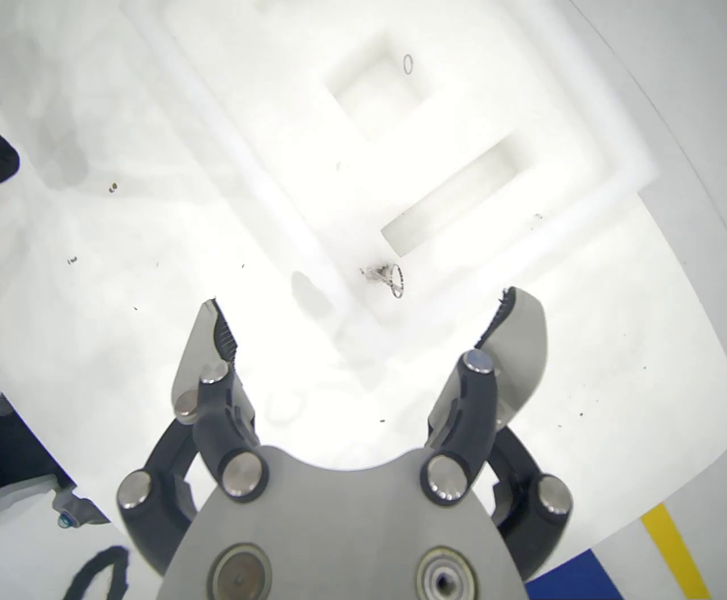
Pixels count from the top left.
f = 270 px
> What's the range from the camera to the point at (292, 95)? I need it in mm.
164 mm
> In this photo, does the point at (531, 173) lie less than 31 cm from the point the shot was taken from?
Yes
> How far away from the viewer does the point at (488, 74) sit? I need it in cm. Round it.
15 cm
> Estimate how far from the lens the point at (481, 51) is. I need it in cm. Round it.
15 cm
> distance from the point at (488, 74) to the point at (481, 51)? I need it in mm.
14 mm
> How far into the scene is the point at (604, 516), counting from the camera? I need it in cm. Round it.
22 cm
